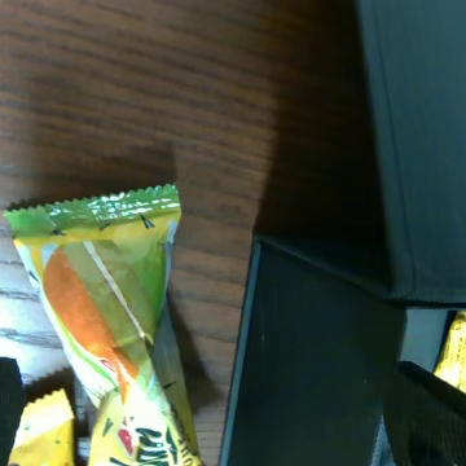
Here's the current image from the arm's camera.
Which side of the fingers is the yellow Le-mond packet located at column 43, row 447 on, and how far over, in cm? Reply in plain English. The left/right gap between the gripper fingers and the yellow Le-mond packet located at column 43, row 447 measures 5.4 cm to the left.
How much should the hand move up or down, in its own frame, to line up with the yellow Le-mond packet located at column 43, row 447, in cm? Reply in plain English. The up/down move of the end effector in its own frame that lines it up with the yellow Le-mond packet located at column 43, row 447 is 5.9 cm down.
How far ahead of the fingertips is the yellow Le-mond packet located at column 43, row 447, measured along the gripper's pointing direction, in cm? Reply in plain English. Ignoring sideways offset, the yellow Le-mond packet located at column 43, row 447 is ahead of the fingertips along the gripper's axis by 2.7 cm.
